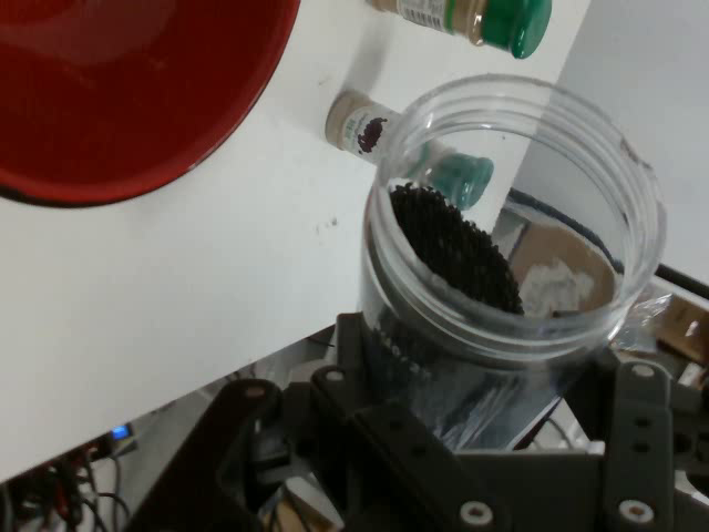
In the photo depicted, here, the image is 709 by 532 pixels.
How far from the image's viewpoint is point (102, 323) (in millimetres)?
339

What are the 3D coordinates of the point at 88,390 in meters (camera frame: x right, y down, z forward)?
(-0.140, 0.066, 0.355)

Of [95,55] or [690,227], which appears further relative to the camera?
[690,227]

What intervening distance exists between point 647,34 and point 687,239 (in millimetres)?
291

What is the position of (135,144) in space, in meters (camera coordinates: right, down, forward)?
(-0.077, -0.043, 0.237)

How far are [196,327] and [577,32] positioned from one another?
640mm

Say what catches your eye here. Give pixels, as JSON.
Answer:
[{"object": "black grains", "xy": [454, 247]}]

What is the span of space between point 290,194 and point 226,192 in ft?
0.200

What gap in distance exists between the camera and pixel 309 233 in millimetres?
463

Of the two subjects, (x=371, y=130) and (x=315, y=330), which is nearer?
(x=371, y=130)

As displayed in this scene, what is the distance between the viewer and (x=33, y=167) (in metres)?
0.203

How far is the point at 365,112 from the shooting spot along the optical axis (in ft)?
1.335

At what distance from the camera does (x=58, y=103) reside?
233 mm

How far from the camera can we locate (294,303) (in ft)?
1.612

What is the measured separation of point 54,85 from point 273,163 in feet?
0.538

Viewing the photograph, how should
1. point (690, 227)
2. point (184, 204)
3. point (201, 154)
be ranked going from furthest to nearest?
point (690, 227) > point (184, 204) > point (201, 154)

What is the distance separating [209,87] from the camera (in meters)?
0.254

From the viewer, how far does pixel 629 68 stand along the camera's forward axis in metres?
0.853
